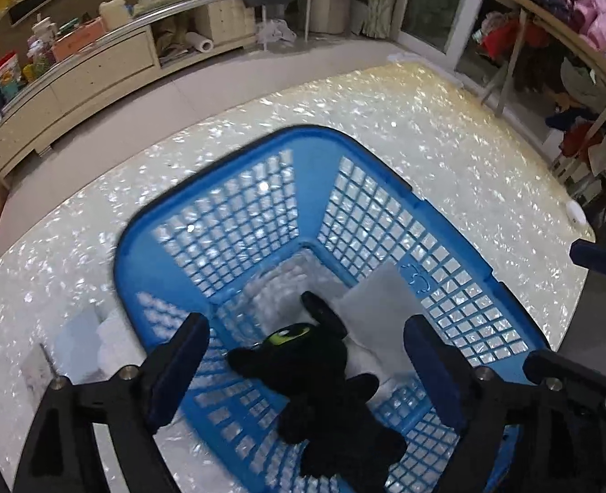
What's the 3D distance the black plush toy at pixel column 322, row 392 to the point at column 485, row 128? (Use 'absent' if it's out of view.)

Just about 550 mm.

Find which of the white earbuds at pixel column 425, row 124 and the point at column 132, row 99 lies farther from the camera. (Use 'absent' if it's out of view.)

absent

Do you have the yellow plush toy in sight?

No

